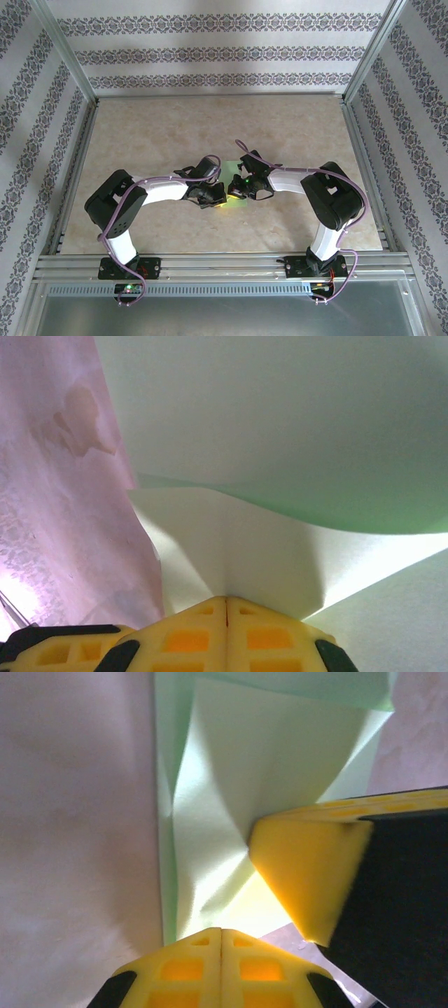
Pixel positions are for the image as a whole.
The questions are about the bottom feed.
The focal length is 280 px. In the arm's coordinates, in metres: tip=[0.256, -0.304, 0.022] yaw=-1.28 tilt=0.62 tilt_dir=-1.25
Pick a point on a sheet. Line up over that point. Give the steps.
Sheet: at (266, 763)
Going straight down, the gripper lands at: (207, 927)
Error right in the picture ≈ 0.021 m
Error up in the picture ≈ 0.056 m
Picture right, in the arm's axes = (cos(yaw), sin(yaw)) = (cos(-1.28), sin(-1.28)) = (0.287, -0.958)
Picture up, in the arm's axes = (-sin(yaw), cos(yaw)) = (0.958, 0.287)
Move = error right × picture right + error up × picture up = 0.021 × (0.287, -0.958) + 0.056 × (0.958, 0.287) = (0.060, -0.004) m
Target = tip + move = (0.256, -0.304) + (0.060, -0.004) = (0.316, -0.308) m
Length of the move = √(0.060² + (-0.004)²) = 0.060 m
Already lined up (within 0.02 m)? 0.060 ≥ 0.02, so no
